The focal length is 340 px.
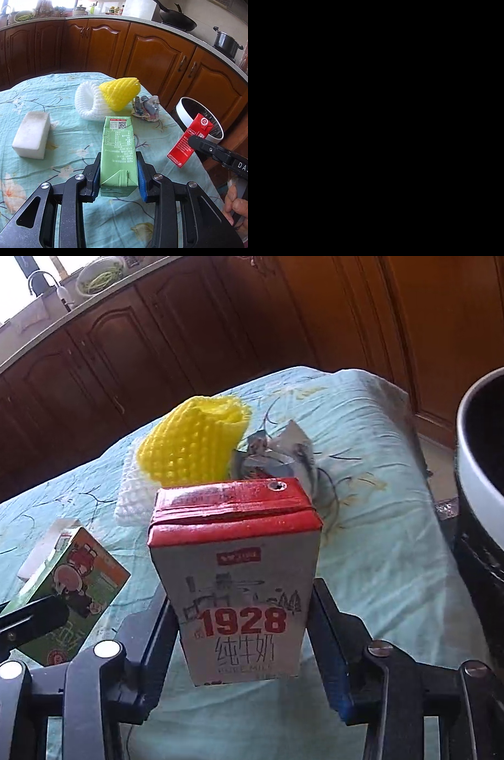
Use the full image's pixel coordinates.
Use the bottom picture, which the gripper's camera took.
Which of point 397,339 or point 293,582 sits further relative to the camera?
point 397,339

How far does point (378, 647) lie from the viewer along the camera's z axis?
0.080 meters

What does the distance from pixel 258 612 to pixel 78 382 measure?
1.525 metres

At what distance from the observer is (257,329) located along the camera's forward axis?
1333mm

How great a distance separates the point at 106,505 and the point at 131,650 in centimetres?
30.0

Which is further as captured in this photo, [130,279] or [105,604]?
[130,279]

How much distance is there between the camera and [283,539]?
92mm

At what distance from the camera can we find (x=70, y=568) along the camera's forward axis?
0.576 ft

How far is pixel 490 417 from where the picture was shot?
20.2cm

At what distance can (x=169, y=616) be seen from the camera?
0.100m

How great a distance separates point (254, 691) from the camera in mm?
150

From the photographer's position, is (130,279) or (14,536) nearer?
(14,536)

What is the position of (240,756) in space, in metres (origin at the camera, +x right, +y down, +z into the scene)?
(-0.004, 0.115, 0.126)

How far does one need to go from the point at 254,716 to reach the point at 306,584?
86mm

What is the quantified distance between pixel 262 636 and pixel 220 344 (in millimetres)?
1567

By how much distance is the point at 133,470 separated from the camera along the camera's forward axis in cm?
25.8

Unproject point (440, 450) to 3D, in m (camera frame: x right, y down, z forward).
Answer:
(0.517, -0.151, 0.813)

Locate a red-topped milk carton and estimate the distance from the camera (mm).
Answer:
[236,577], 99 mm
